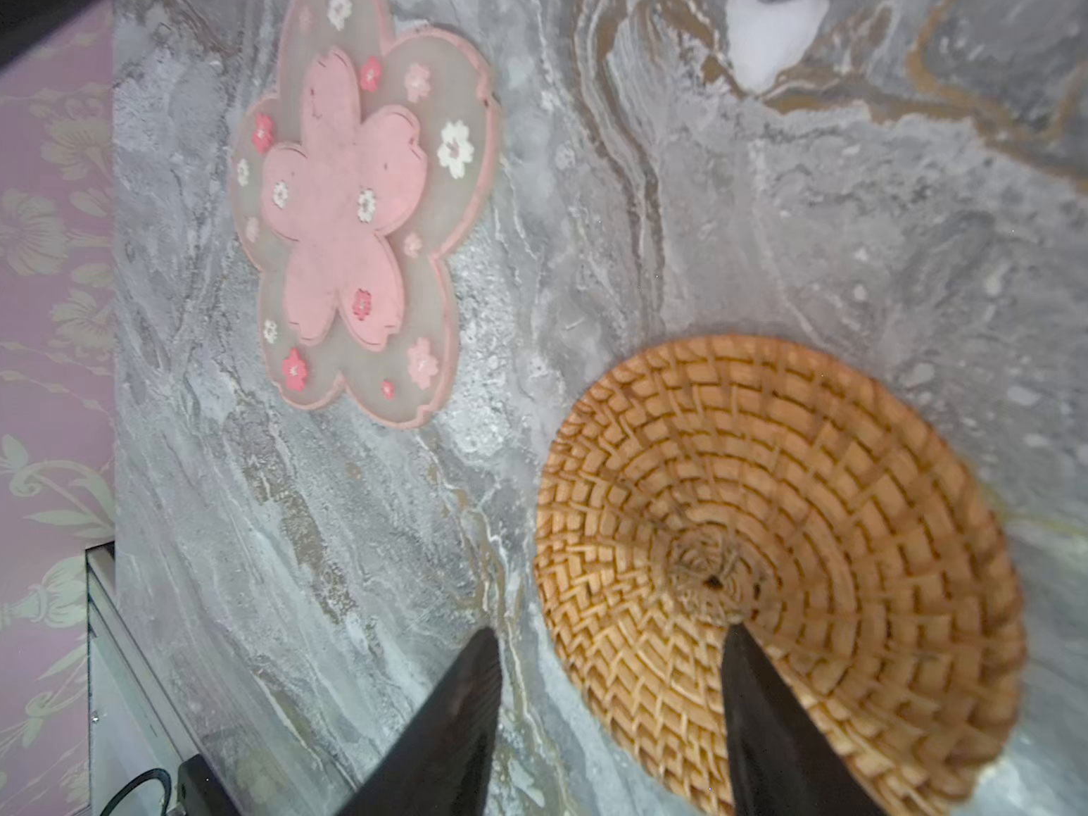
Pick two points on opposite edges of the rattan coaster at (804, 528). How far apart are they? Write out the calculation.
Real size ≈ 10.7 cm
Edge pixels: (534, 575), (1017, 575)
Size in pixels = 1017 - 534 = 483 px
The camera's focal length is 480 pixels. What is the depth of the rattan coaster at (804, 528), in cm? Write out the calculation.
Depth = focal length · real size / size in pixels = 480 · 10.7 / 483 = 10.6 cm
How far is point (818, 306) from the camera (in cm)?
9.8
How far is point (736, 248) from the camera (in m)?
0.106
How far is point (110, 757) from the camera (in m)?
0.407
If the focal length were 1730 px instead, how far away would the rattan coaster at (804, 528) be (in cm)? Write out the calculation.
Depth = focal length · real size / size in pixels = 1730 · 10.7 / 483 = 38.3 cm
